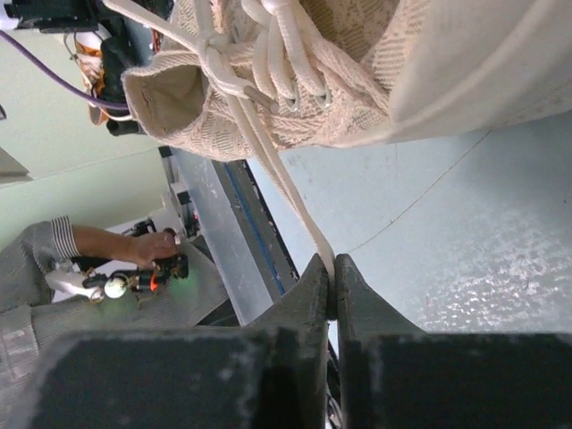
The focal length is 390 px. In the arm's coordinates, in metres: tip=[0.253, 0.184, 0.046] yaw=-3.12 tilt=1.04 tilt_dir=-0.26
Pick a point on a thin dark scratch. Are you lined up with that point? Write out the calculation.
Thin dark scratch: at (458, 163)
Where the gripper would land if lowered straight down: (415, 225)
Gap right in the picture: about 0.017 m
Gap up in the picture: about 0.038 m
Picture right, in the arm's axes = (cos(yaw), sin(yaw)) = (cos(-3.12), sin(-3.12)) = (-1.000, -0.022)
Picture up, in the arm's axes = (-sin(yaw), cos(yaw)) = (0.022, -1.000)
Move = gap right * picture right + gap up * picture up = 0.017 * (-1.000, -0.022) + 0.038 * (0.022, -1.000) = (-0.016, -0.038) m
Target = tip + move = (0.253, 0.184) + (-0.016, -0.038) = (0.237, 0.146) m
Distance to move = sqrt((-0.016)^2 + (-0.038)^2) = 0.041 m
Lined up (within 0.02 m)? 0.041 >= 0.02, so no
